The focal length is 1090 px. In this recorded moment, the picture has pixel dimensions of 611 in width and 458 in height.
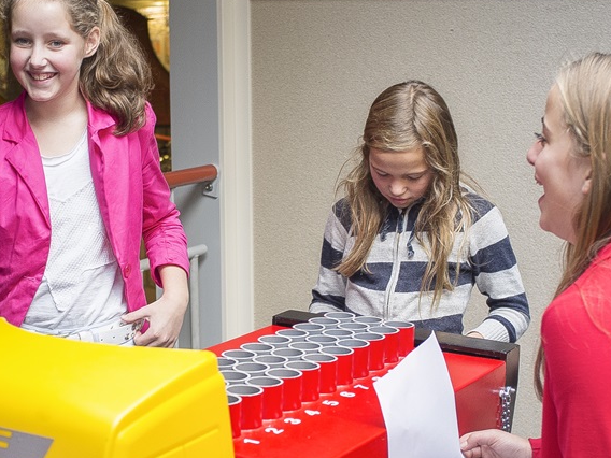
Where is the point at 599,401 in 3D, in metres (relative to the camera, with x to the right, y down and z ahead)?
(0.33, 0.19, 1.23)

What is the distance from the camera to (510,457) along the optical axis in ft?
5.32

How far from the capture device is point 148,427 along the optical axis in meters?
1.07

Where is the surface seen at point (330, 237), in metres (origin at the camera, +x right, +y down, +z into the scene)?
(0.06, 0.02, 2.52)

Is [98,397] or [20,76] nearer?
[98,397]

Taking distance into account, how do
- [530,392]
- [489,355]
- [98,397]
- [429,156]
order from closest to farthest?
[98,397] < [489,355] < [429,156] < [530,392]

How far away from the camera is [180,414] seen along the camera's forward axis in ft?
3.69

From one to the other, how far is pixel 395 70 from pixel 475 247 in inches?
51.4

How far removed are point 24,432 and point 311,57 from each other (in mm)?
2808

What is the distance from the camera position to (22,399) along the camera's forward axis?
1074mm

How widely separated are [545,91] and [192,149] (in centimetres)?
124

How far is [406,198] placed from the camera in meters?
2.37

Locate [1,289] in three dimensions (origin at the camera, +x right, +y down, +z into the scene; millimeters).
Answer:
(-605, 121, 2131)

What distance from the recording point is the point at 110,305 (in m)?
2.18

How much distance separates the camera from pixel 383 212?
244 centimetres

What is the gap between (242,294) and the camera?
154 inches

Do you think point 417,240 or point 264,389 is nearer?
point 264,389

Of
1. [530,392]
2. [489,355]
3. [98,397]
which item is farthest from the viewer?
[530,392]

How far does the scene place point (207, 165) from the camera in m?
3.81

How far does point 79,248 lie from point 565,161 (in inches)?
43.7

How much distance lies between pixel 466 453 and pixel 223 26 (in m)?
2.42

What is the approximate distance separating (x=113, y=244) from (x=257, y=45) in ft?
5.93
